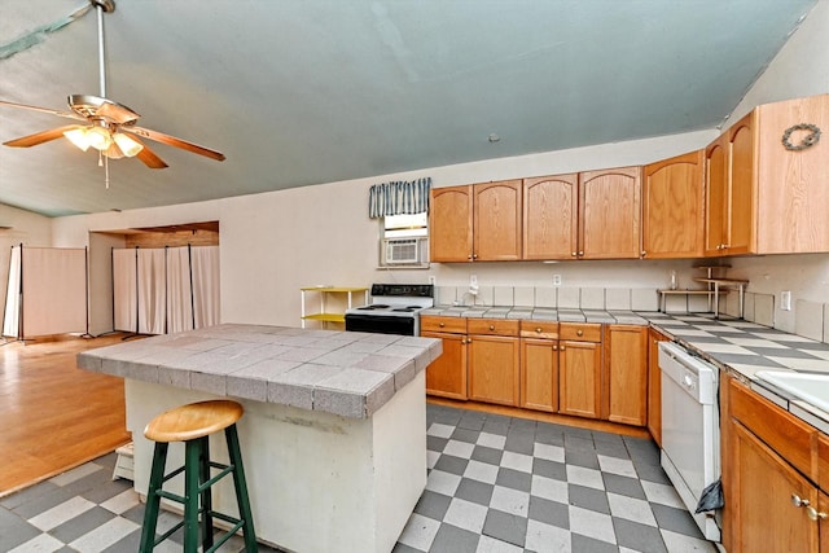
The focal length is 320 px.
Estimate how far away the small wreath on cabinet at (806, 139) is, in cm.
147.1
